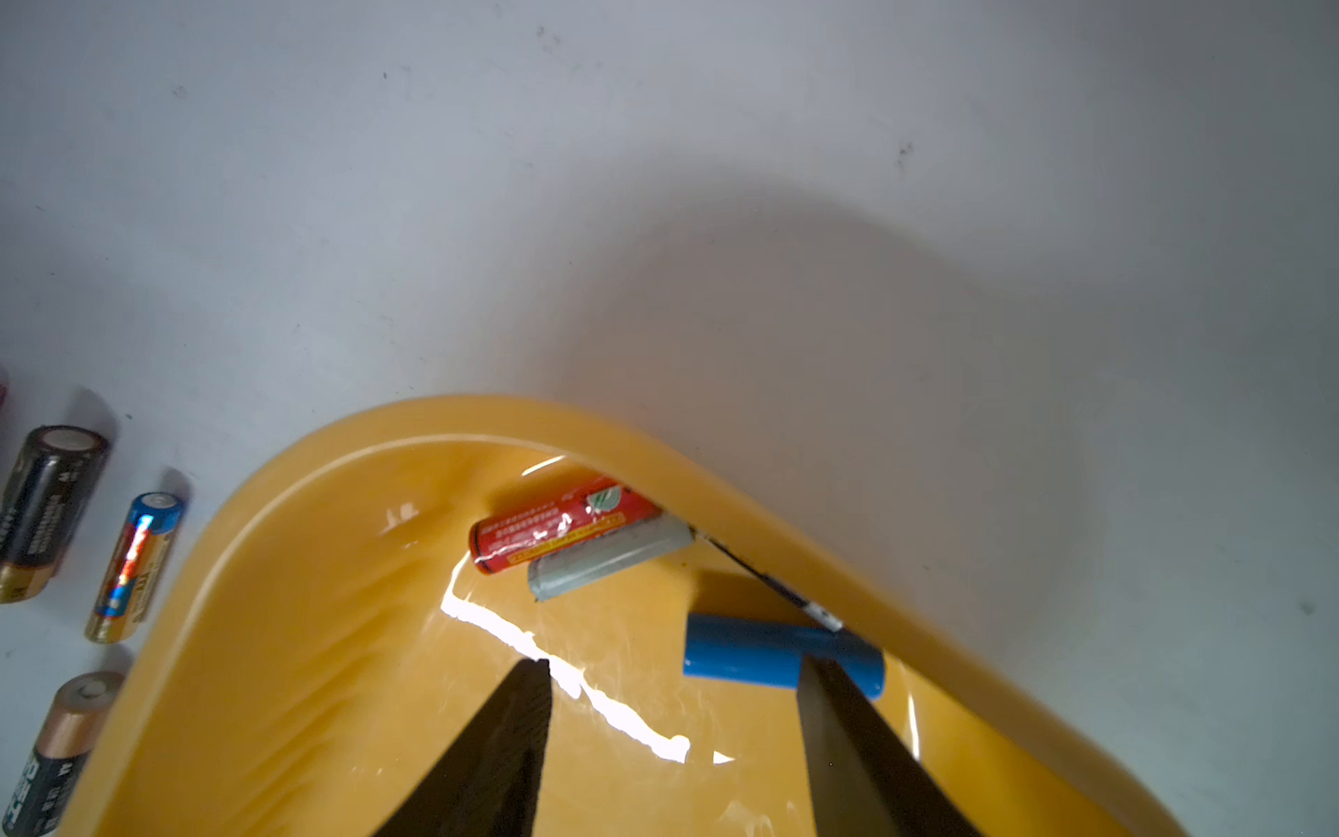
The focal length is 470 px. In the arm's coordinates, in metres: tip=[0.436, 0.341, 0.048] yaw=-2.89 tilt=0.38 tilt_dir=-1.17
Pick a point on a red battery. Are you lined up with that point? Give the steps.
Red battery: pixel (561, 525)
Spot straight below the gripper: (677, 610)
Error right in the image ~ -0.028 m
Error up in the image ~ 0.024 m
Image right, in the arm's axes = (cos(yaw), sin(yaw)) = (cos(-2.89), sin(-2.89)) = (-0.969, -0.249)
Image up, in the arm's axes = (-sin(yaw), cos(yaw)) = (0.249, -0.969)
Move = error right * image right + error up * image up = -0.028 * (-0.969, -0.249) + 0.024 * (0.249, -0.969) = (0.033, -0.016) m
Target = tip + move = (0.436, 0.341) + (0.033, -0.016) = (0.469, 0.325) m
Distance to move = sqrt(0.033**2 + (-0.016)**2) = 0.037 m
Lined up (within 0.02 m)? 0.037 >= 0.02, so no
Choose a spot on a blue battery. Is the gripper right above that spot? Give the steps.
Blue battery: pixel (739, 648)
Spot straight below the gripper: (677, 610)
Error right in the image ~ 0.016 m
Error up in the image ~ -0.005 m
Image right, in the arm's axes = (cos(yaw), sin(yaw)) = (cos(-2.89), sin(-2.89)) = (-0.969, -0.249)
Image up, in the arm's axes = (-sin(yaw), cos(yaw)) = (0.249, -0.969)
Move = error right * image right + error up * image up = 0.016 * (-0.969, -0.249) + (-0.005) * (0.249, -0.969) = (-0.017, 0.001) m
Target = tip + move = (0.436, 0.341) + (-0.017, 0.001) = (0.419, 0.342) m
Distance to move = sqrt((-0.017)**2 + 0.001**2) = 0.017 m
Lined up (within 0.02 m)? 0.017 < 0.02, so yes
